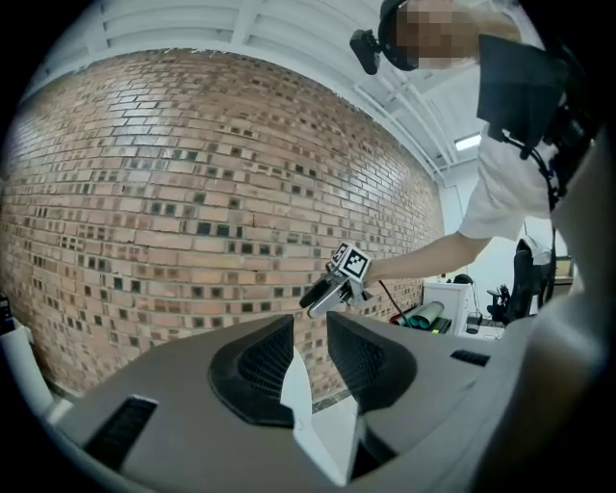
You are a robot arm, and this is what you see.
> Distance from camera to point <293, 259> minus distance to point <227, 200>: what is it?
Around 12.3 cm, I think.
> i need the depth for point <424, 138>
163.1 cm, roughly.
> Depth to point <229, 123>, please.
The camera is 53.7 cm from point <229, 123>.
